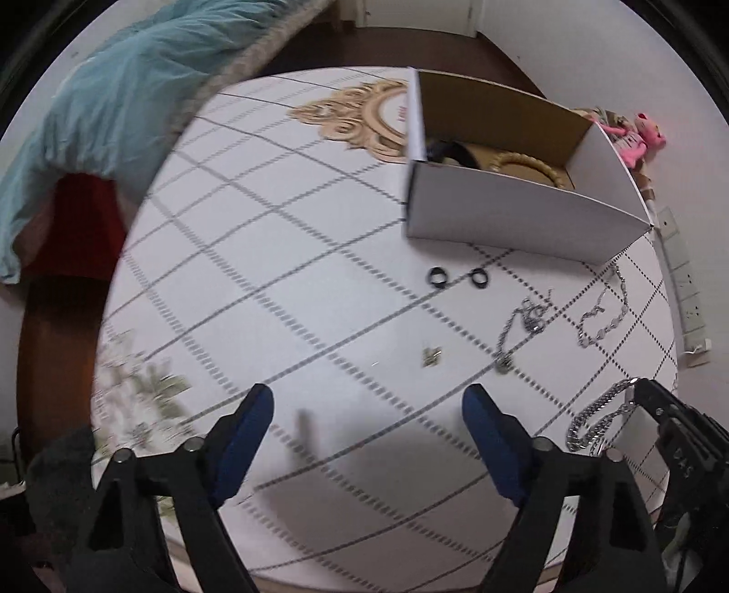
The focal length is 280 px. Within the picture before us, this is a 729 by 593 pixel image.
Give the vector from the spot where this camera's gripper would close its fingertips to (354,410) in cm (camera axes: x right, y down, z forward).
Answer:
(-0.6, 2.3, 2.2)

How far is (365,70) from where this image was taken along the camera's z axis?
0.877ft

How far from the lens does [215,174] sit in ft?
0.70

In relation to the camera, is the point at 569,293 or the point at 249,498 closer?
the point at 249,498

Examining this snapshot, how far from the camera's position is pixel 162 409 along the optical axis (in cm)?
15.0

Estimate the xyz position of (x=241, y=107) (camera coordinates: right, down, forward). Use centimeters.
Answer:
(-15.3, -24.7, 25.0)

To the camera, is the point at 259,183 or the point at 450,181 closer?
the point at 450,181

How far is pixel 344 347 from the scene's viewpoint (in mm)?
163

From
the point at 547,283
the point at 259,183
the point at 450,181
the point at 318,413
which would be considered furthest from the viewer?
the point at 259,183

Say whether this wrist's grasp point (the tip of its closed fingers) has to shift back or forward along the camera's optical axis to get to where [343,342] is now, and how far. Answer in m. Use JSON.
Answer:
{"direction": "forward", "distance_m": 0.034}

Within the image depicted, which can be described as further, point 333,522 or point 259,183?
point 259,183

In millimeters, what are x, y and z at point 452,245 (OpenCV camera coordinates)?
(59, -44, 183)

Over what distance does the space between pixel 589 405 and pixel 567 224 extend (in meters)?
0.13

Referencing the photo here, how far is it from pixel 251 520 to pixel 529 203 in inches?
10.05

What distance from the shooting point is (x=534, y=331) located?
0.536 ft

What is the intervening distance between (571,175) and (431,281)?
20.2cm

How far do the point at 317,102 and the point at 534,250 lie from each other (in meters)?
0.26

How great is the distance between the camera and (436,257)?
18.0cm

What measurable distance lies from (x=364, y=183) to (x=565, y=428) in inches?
9.13

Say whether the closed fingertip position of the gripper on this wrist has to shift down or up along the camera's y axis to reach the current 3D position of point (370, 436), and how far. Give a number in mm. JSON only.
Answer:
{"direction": "down", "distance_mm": 37}

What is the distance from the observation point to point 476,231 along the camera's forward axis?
0.550 ft

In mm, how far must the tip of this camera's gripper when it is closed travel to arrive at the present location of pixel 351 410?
33

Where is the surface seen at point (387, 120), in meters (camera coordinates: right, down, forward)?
(0.021, -0.186, 0.228)

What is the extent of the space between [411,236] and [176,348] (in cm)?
18.3

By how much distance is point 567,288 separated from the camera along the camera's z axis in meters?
0.17

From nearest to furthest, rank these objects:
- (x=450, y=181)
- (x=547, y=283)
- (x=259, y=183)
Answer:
(x=450, y=181) < (x=547, y=283) < (x=259, y=183)

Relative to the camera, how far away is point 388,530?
5.07 inches
